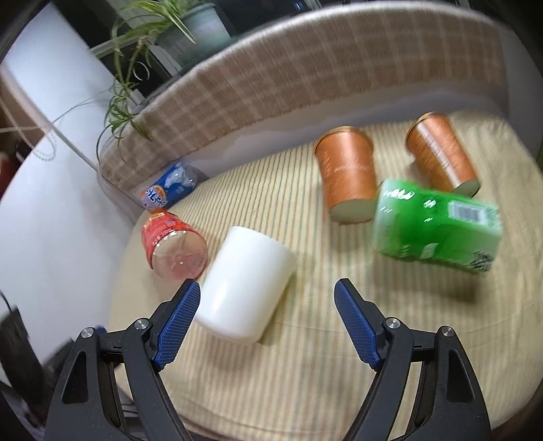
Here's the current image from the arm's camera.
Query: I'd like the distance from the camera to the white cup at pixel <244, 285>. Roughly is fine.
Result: 16 centimeters
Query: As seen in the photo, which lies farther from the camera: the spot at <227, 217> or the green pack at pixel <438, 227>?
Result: The spot at <227, 217>
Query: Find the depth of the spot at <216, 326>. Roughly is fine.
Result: 15 centimeters
